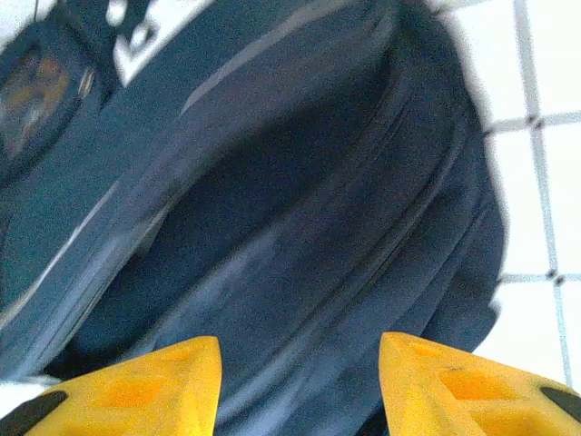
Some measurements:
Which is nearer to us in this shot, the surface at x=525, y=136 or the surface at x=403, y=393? The surface at x=403, y=393.
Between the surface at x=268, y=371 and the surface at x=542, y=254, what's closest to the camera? The surface at x=268, y=371.
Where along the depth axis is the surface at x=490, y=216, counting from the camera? ~0.221 m.
